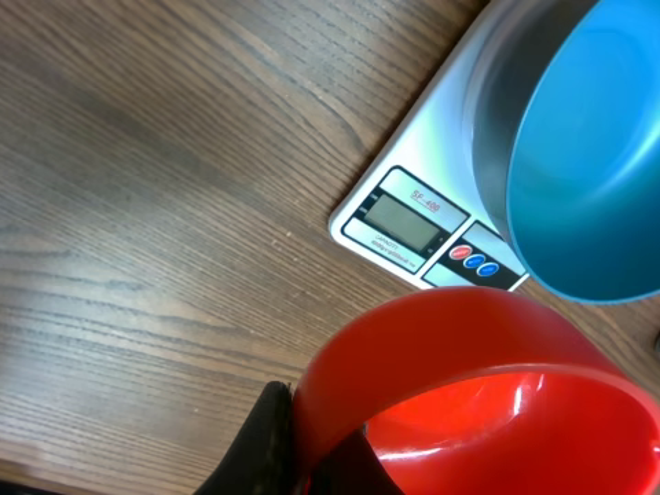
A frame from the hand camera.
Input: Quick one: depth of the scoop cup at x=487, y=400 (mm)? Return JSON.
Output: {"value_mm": 107}
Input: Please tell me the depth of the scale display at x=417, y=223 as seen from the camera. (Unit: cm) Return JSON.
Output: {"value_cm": 28.8}
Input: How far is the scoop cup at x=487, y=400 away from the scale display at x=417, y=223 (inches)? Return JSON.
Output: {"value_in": 7.5}
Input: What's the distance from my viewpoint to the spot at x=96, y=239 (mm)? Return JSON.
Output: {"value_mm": 262}
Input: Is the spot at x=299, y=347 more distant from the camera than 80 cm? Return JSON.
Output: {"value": false}
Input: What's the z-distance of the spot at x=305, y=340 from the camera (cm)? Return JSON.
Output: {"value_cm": 33.5}
